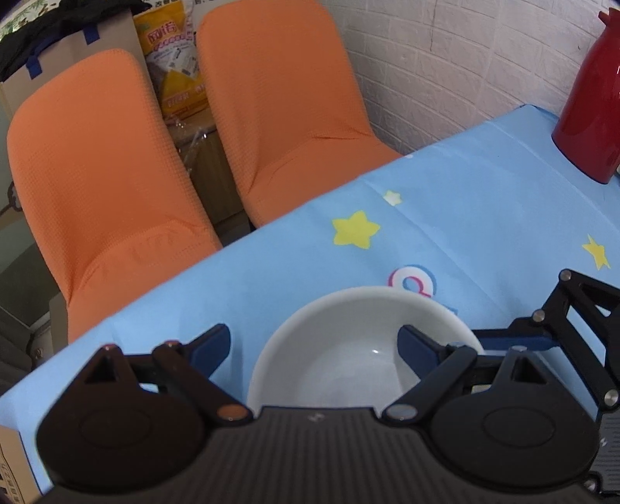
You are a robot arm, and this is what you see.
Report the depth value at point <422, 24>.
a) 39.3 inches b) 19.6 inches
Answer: b)
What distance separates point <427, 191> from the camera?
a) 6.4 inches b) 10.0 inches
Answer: b)
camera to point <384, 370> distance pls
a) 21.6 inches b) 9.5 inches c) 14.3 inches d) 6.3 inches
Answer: d)
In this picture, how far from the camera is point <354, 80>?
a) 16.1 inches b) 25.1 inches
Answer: b)
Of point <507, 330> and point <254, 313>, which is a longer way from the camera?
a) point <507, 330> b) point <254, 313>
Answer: b)
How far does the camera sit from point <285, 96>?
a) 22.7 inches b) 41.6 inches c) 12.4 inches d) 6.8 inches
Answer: a)
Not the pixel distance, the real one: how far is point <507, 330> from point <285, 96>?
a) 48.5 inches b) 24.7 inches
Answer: b)
